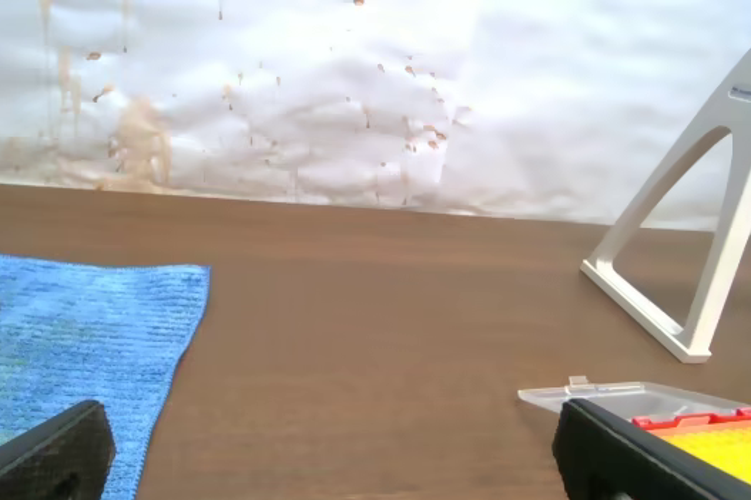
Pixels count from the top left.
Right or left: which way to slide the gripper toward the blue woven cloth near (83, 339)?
left

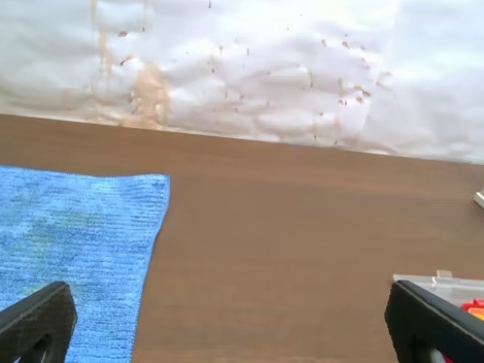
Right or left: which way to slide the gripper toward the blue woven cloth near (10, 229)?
left

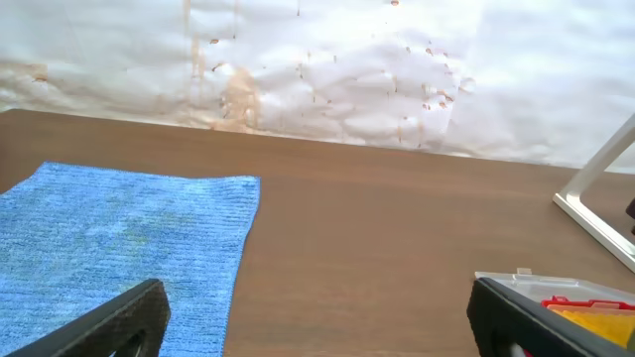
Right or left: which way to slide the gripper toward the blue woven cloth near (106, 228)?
left

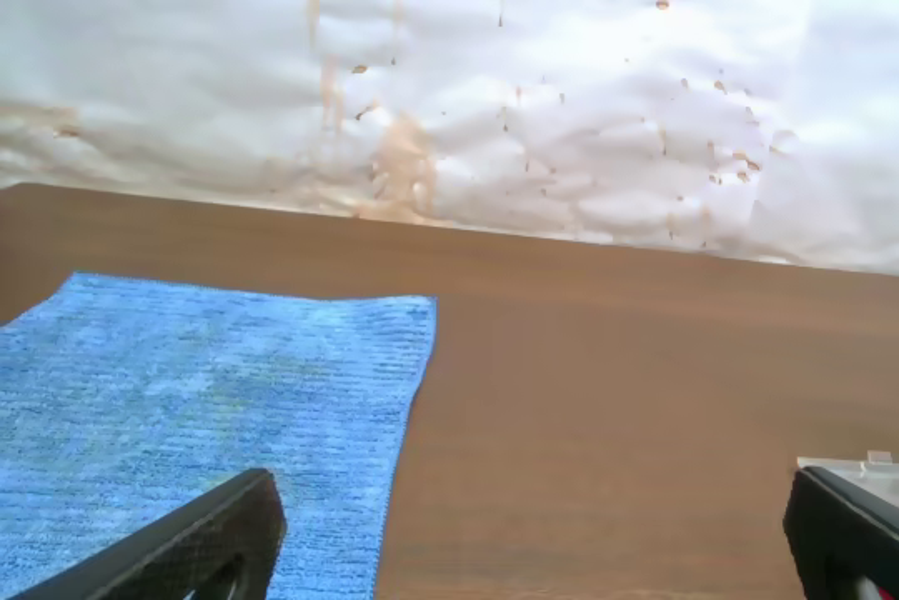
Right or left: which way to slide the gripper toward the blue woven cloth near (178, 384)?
left

